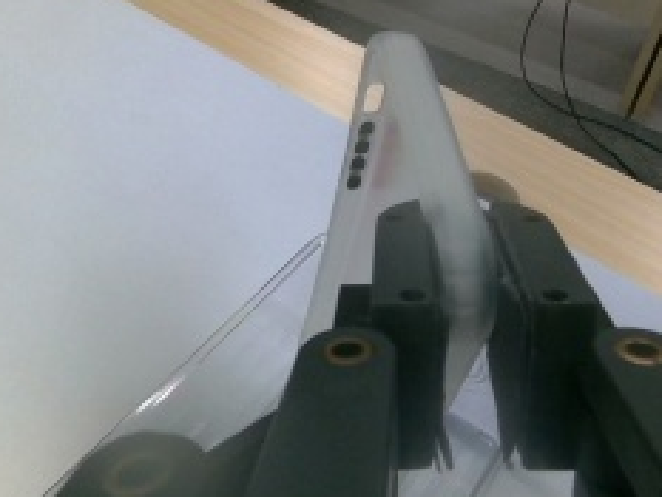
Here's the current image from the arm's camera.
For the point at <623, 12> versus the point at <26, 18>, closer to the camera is the point at <26, 18>.
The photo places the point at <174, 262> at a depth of 32.6 centimetres.
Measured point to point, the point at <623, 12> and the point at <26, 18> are 126.4 centimetres apart.
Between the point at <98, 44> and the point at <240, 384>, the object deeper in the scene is the point at <98, 44>.
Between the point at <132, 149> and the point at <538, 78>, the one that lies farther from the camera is the point at <538, 78>.
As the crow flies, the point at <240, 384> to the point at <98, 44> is 29.3 centimetres.
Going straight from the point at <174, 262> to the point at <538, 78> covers 147.1 centimetres.
